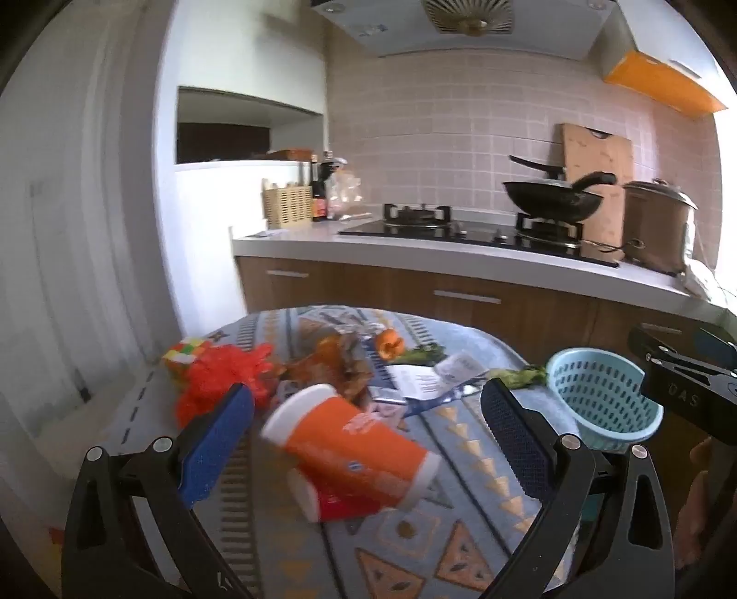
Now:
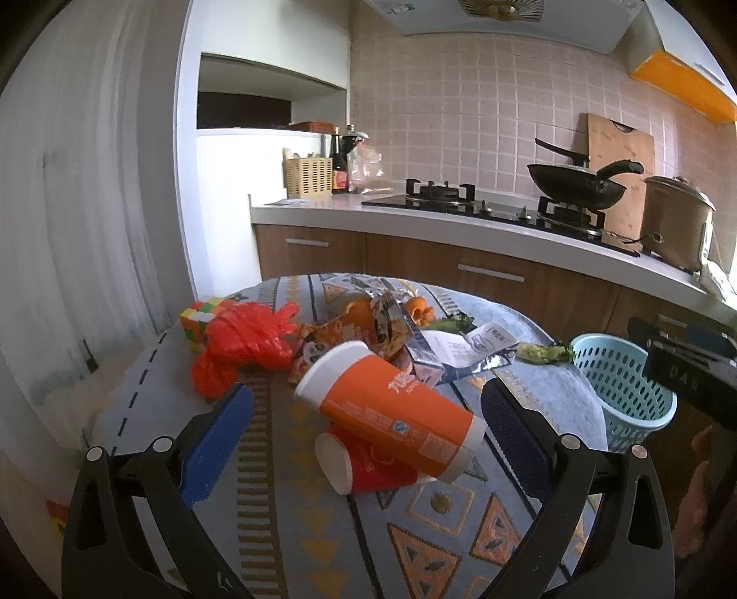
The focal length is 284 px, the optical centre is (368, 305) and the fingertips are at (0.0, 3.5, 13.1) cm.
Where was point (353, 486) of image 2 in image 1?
[321, 516]
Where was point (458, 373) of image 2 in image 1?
[426, 405]
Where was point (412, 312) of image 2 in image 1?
[380, 347]
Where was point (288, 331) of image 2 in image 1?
[264, 371]
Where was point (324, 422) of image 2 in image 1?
[293, 458]
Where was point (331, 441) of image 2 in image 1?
[300, 476]
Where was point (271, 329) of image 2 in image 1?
[246, 371]
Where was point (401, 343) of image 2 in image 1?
[364, 383]
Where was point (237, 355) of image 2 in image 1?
[216, 396]
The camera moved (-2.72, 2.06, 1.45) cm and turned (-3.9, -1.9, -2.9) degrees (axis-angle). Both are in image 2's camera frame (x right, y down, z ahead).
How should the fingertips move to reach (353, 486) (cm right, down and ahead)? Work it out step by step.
Match in image 1: (321, 516)
Lens distortion: too large to triangulate
Estimated depth ≈ 16.1 cm
Right of the camera ≈ -0.9 cm
Down from the camera ≈ 12.1 cm
Offset = (right, down, depth) − fingertips = (-0.9, 12.1, 16.1) − (0.0, 3.5, 13.1) = (-0.9, 8.6, 3.0) cm
Between the fingers? no
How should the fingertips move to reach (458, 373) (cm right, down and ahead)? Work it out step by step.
Match in image 1: (426, 405)
Lens distortion: too large to triangulate
Estimated depth ≈ 29.1 cm
Right of the camera ≈ 9.8 cm
Down from the camera ≈ 7.5 cm
Offset = (right, down, depth) − fingertips = (9.8, 7.5, 29.1) − (0.0, 3.5, 13.1) = (9.8, 4.0, 16.0) cm
Between the fingers? no
